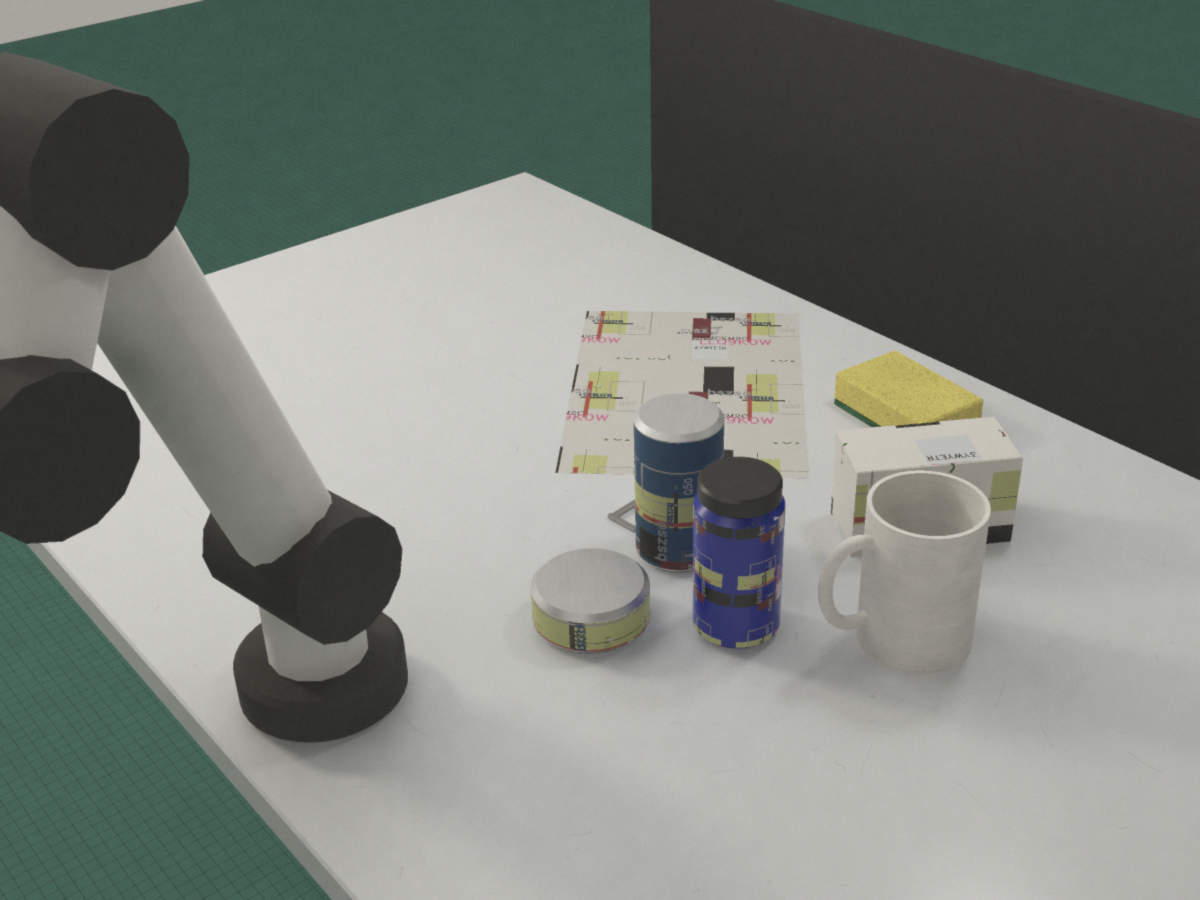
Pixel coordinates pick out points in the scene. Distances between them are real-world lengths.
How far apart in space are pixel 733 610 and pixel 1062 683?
0.741 ft

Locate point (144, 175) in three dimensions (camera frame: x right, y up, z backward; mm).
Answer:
(-220, 133, -720)

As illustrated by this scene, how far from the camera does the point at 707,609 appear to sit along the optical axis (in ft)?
3.376

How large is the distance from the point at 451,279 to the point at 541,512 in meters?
0.447

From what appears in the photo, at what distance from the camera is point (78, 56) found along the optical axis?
16.085 ft

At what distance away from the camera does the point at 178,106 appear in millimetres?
4454

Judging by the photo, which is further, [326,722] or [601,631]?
[601,631]

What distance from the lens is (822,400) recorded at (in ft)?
4.362

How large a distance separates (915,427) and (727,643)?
0.239m

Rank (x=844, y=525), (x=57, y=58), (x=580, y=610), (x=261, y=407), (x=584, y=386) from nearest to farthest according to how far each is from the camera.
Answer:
(x=261, y=407) < (x=580, y=610) < (x=844, y=525) < (x=584, y=386) < (x=57, y=58)

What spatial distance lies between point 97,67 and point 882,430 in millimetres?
4271

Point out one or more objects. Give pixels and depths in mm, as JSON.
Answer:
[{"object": "jar", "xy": [738, 551], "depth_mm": 991}, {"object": "mug", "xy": [915, 571], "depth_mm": 972}]

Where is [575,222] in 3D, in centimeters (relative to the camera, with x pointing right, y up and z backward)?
(-2.8, 25.6, -167.8)

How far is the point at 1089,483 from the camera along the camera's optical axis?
1206 mm

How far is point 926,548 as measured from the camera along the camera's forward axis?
0.961m

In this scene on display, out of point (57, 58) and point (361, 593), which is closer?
point (361, 593)

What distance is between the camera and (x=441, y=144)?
4.124 m

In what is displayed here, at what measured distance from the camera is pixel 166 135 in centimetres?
72.2
